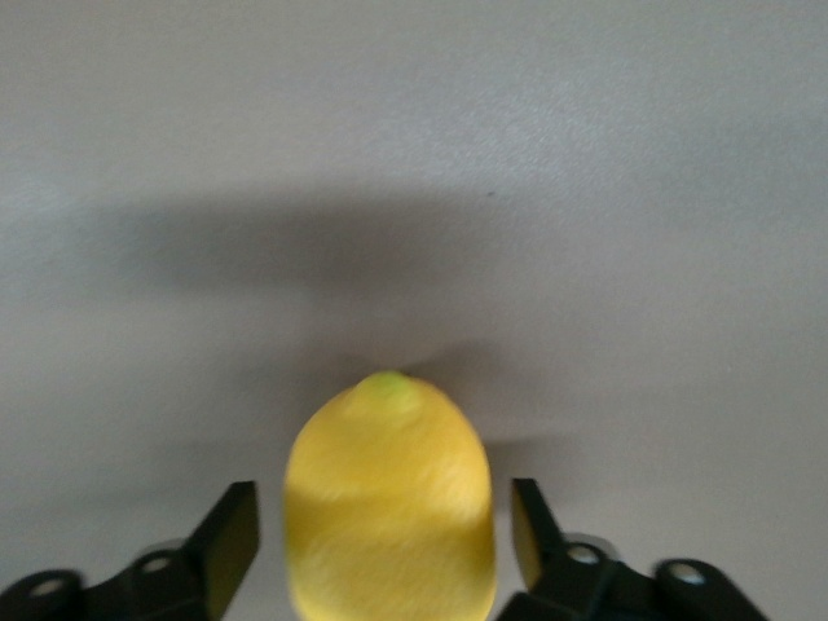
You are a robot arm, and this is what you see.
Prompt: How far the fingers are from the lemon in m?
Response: 0.045 m.

